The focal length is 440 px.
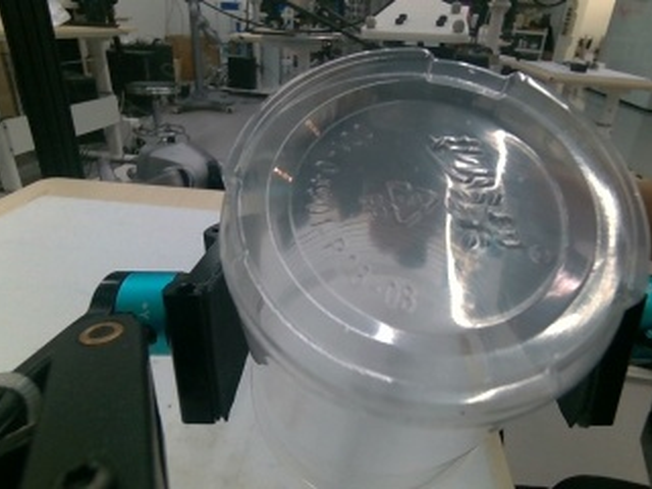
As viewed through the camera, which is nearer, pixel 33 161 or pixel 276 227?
pixel 276 227

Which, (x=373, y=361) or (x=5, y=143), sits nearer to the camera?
(x=373, y=361)

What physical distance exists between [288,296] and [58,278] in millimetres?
415

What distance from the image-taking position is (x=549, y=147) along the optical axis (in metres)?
0.087

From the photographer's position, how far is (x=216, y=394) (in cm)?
8.9

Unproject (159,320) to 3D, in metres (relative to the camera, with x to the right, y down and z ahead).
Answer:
(-0.032, 0.015, 0.085)

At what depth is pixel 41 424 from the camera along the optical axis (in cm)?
5.4

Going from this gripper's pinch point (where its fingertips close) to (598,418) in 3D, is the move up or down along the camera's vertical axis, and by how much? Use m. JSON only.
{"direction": "down", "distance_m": 0.027}

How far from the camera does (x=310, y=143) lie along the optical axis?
88 millimetres

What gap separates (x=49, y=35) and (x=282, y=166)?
1.388 m

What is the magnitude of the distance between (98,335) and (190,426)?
0.227m

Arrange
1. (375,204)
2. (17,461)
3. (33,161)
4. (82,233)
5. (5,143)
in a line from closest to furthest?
(17,461), (375,204), (82,233), (5,143), (33,161)

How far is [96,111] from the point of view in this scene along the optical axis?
2.378 m

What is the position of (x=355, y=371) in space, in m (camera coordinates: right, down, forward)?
(0.005, 0.019, 0.067)

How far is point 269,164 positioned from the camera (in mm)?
86

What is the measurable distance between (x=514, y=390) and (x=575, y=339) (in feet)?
0.046

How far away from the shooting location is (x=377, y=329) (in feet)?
0.237

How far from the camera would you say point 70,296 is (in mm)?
388

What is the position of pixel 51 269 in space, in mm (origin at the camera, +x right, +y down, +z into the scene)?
(-258, 24, 424)

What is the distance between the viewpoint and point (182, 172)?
1.922m

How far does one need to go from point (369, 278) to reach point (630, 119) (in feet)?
18.091

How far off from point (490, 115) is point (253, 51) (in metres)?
5.186

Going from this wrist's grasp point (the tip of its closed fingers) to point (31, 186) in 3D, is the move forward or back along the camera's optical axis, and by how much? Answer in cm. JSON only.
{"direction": "forward", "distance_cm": 55.3}

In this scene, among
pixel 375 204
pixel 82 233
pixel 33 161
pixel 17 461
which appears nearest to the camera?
pixel 17 461

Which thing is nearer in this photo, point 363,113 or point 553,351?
point 553,351

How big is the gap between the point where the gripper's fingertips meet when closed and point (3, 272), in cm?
43.6

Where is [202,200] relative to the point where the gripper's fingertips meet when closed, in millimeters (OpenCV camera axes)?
(-181, -67, 495)
